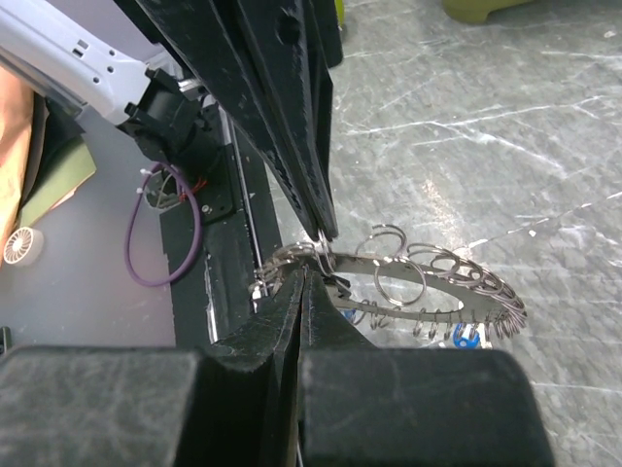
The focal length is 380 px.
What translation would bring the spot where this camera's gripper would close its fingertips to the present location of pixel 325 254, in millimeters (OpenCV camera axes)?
(8, -9, 11)

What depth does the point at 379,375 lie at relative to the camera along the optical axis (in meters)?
0.032

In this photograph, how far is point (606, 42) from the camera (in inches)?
16.69

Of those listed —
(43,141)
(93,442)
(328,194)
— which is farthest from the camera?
(43,141)

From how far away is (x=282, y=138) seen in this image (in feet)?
0.454

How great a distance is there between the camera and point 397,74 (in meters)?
0.502

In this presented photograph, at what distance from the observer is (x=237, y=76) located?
12.5 cm

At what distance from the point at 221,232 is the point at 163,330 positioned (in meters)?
0.140

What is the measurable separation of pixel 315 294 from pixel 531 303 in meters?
0.314

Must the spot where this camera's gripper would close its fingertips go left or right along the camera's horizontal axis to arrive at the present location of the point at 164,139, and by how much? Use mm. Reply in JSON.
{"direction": "left", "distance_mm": 169}

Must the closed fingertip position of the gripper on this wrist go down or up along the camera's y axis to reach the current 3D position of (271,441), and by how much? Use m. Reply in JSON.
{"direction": "down", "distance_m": 0.018}

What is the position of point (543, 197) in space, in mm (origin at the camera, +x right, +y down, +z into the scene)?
(229, -35, 384)

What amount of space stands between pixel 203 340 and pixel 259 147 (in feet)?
1.187

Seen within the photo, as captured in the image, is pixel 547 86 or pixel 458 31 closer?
pixel 547 86

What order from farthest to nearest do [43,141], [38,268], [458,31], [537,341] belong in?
[43,141]
[38,268]
[458,31]
[537,341]

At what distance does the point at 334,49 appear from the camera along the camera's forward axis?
173 millimetres

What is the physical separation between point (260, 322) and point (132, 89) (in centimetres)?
39.9

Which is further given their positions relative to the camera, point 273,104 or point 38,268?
point 38,268

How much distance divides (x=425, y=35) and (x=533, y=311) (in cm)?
38.0

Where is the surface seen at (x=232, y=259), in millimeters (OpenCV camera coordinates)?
(-106, 34, 475)

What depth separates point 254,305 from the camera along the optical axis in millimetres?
443

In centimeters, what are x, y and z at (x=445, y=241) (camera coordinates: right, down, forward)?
(13.3, 1.1, 40.0)

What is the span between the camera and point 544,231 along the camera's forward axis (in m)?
0.372

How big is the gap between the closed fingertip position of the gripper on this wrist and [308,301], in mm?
42

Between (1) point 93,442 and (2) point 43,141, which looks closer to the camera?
(1) point 93,442

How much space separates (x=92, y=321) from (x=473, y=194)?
508 mm

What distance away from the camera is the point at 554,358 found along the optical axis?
0.330 m
